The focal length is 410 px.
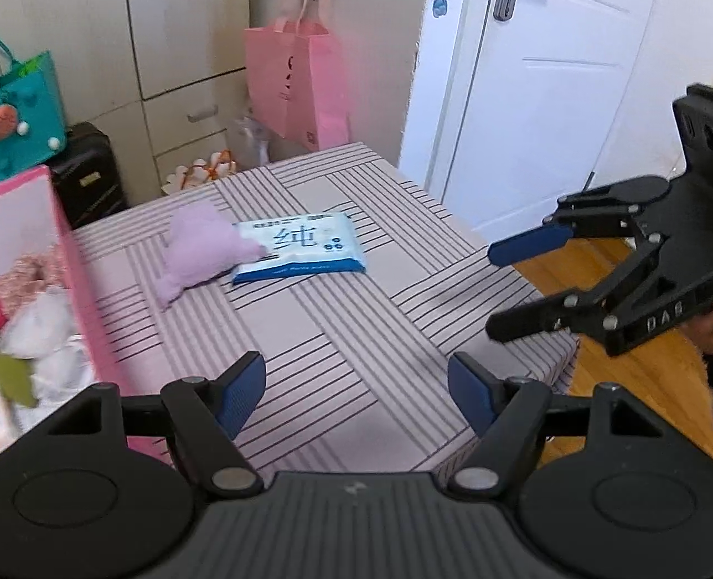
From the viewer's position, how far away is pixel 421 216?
467 mm

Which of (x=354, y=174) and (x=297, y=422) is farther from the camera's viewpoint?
(x=354, y=174)

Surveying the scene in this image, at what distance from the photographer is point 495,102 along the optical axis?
0.78 metres

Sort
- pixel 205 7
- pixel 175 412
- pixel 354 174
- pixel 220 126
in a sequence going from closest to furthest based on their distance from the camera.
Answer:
pixel 175 412 → pixel 354 174 → pixel 205 7 → pixel 220 126

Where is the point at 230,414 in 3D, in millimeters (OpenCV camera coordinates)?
(-36, 36, 110)

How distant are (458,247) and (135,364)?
0.34 m

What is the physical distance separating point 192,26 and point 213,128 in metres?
0.34

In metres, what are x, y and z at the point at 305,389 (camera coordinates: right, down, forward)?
(-0.039, 0.078, 0.314)

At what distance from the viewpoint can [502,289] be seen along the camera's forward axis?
402mm

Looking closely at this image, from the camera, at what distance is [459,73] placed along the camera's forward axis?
26.71 inches

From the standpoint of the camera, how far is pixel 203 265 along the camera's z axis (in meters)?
0.35

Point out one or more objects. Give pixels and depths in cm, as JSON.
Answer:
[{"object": "pink box", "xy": [70, 264], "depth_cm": 24.2}, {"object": "blue-and-white wipes pack", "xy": [300, 248], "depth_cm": 38.3}, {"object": "striped table cover", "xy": [347, 341], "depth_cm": 34.7}, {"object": "purple plush", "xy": [197, 248], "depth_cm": 35.1}, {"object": "white door", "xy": [540, 76], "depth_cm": 79.2}, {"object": "pink paper bag", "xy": [297, 82], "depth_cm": 78.6}]

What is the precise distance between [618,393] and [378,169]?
1.569 ft

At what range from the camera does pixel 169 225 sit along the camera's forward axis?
41.7 centimetres

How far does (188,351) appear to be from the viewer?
320 mm

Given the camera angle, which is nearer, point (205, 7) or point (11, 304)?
point (11, 304)

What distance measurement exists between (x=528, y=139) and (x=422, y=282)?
756mm

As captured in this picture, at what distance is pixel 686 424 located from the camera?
0.97 meters
